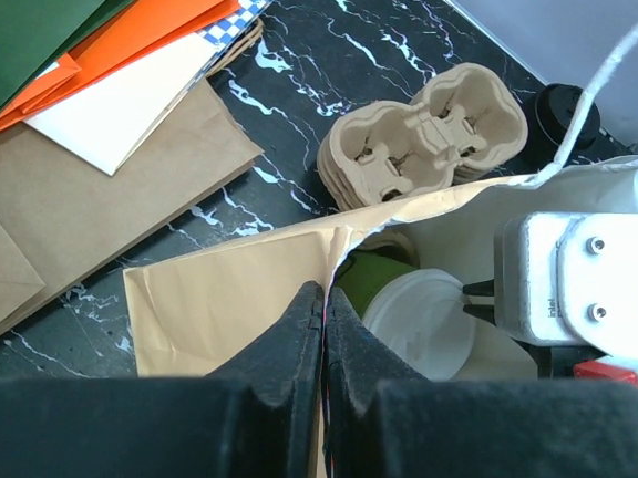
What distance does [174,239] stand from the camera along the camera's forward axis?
0.422 meters

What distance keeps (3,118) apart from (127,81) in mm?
95

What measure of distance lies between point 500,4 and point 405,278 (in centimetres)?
49.1

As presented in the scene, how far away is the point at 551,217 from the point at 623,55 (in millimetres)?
568

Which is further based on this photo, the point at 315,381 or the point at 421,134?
the point at 421,134

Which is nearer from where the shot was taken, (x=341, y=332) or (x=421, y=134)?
(x=341, y=332)

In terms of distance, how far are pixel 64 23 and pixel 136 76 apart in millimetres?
61

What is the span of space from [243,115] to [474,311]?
0.985ft

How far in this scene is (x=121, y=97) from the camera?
39.0cm

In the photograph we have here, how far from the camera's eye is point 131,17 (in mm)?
399

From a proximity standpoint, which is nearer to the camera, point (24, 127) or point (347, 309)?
point (347, 309)

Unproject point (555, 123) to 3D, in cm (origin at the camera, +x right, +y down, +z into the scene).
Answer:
(26.1, -12.8, 51.8)

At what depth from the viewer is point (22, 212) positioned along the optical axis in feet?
1.188

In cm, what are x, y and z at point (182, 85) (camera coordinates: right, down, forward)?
(-11.5, -12.9, 40.5)

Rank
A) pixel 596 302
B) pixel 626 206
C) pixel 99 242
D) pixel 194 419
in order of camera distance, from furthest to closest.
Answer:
pixel 99 242 → pixel 626 206 → pixel 596 302 → pixel 194 419

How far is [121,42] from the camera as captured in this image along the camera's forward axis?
39.3 centimetres

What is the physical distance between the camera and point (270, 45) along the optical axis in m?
0.504

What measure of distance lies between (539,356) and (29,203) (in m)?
0.367

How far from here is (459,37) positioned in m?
0.590

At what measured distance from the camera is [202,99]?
1.371ft

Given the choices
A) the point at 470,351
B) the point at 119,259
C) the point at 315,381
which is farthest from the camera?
the point at 119,259

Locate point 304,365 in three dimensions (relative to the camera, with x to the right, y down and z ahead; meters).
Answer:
(-0.003, 0.022, 0.084)

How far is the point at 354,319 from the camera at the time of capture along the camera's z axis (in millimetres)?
110
